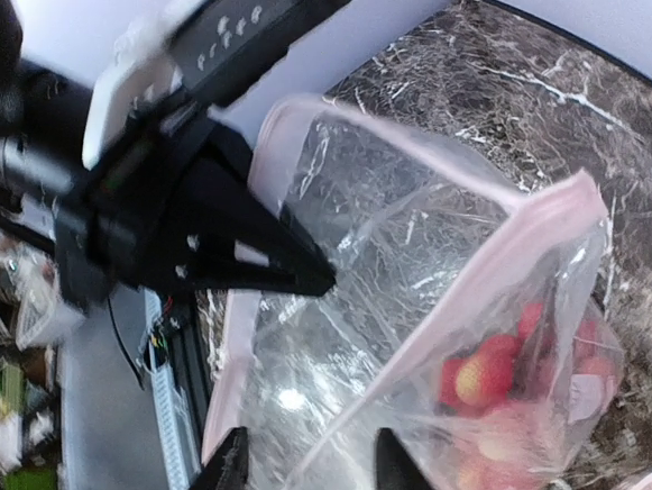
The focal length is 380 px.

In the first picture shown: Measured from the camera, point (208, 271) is 0.159 m away.
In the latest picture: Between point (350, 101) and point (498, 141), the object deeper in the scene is point (350, 101).
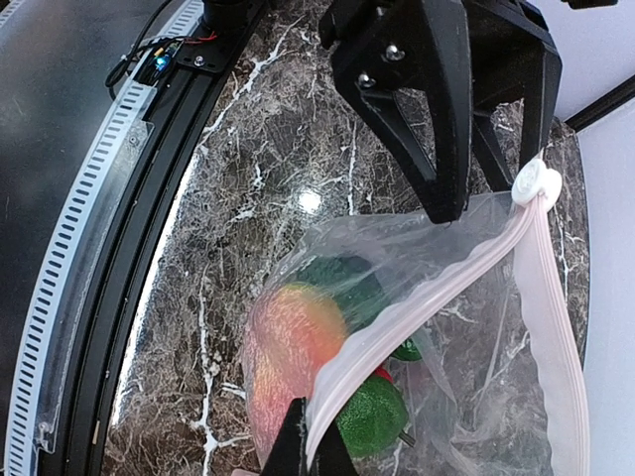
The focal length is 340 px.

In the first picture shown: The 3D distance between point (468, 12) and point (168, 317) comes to 0.741 m.
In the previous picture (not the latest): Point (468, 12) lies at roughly 0.569 m from the camera.
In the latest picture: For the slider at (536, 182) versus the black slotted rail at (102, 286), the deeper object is the black slotted rail.
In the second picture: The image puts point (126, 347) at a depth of 0.307 m.
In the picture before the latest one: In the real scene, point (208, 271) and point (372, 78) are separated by 0.561 m, point to point.
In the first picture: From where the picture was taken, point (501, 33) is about 0.505 m away.
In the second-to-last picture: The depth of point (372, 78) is 0.617 m.
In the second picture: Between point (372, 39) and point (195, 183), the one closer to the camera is point (372, 39).
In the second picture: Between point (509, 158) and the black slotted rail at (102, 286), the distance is 0.620 m.
